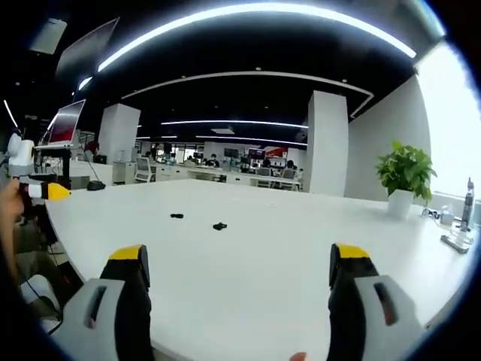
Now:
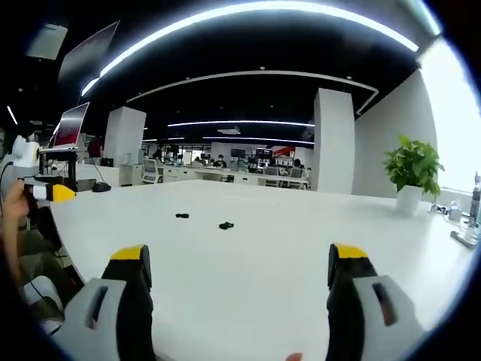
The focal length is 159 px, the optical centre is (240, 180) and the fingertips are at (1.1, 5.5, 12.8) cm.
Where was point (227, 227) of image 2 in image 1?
[220, 227]
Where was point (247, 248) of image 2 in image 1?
[242, 248]
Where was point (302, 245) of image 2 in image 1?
[296, 247]
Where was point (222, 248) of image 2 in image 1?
[218, 249]
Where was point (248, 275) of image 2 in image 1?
[244, 274]
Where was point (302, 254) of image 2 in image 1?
[296, 255]
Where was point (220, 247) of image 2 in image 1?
[216, 247]
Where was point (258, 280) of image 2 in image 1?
[254, 280]
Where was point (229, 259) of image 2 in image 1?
[225, 258]
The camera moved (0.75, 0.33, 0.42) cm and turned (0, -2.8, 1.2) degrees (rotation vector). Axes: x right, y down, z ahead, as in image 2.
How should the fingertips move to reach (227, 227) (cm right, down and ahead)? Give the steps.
Same point in image 1: (220, 227)
Lens distortion: small
Corrected for the turn = (220, 227) rotated by (0, 2.8, -1.2) degrees = (229, 227)
Shift in x = 229 − 227 = 2 px, too small to triangulate
Depth ≈ 34.2 cm
Right of the camera ≈ -2.9 cm
Down from the camera ≈ 10.5 cm
Offset = (right, down, depth) − fingertips = (-2.9, 10.5, 34.2) − (1.1, 5.5, 12.8) = (-4.0, 5.0, 21.4) cm
Is that point where the fingertips would close? no
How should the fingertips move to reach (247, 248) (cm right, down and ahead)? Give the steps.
Same point in image 1: (242, 248)
Lens distortion: small
Corrected for the turn = (242, 248) rotated by (0, 2.8, -1.2) degrees = (251, 248)
Shift in x = 251 − 247 = 4 px, too small to triangulate
Depth ≈ 25.4 cm
Right of the camera ≈ 1.3 cm
Down from the camera ≈ 11.7 cm
Offset = (right, down, depth) − fingertips = (1.3, 11.7, 25.4) − (1.1, 5.5, 12.8) = (0.2, 6.2, 12.6) cm
Is that point where the fingertips would close? no
